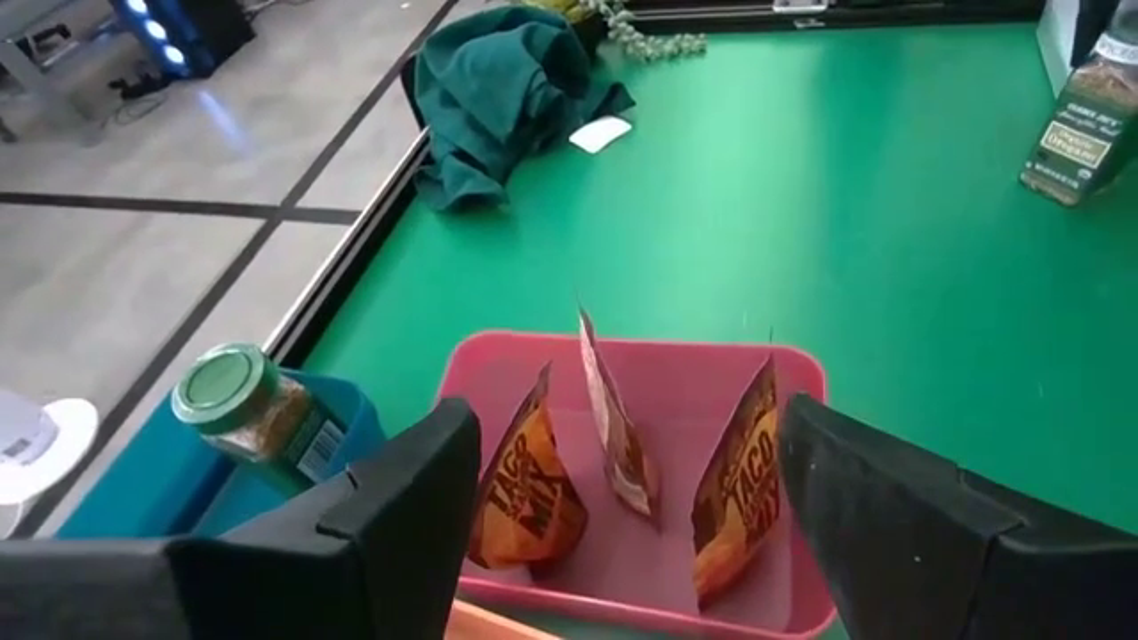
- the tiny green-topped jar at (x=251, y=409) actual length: 3.2 inches.
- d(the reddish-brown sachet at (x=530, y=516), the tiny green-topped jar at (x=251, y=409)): 5.5 inches.
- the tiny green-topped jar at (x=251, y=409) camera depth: 10.6 inches.
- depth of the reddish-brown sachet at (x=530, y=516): 10.4 inches.
